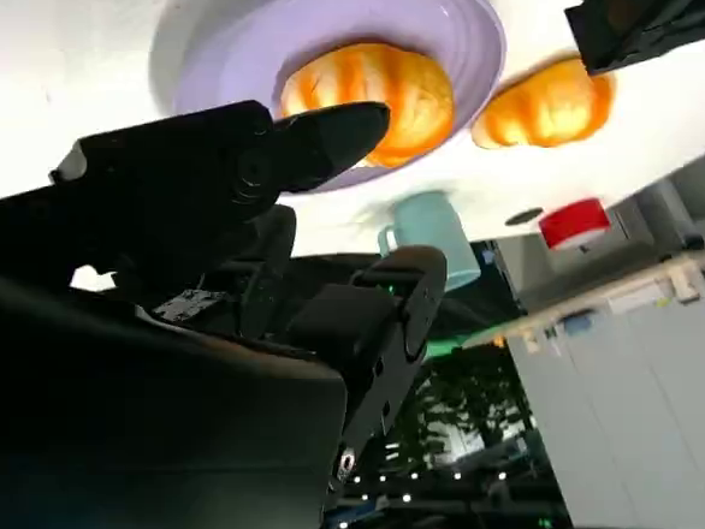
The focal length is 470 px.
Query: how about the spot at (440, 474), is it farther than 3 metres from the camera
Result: Yes
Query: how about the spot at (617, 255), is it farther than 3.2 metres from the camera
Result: No
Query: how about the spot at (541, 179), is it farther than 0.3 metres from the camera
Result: Yes
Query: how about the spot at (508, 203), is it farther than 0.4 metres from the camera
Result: Yes
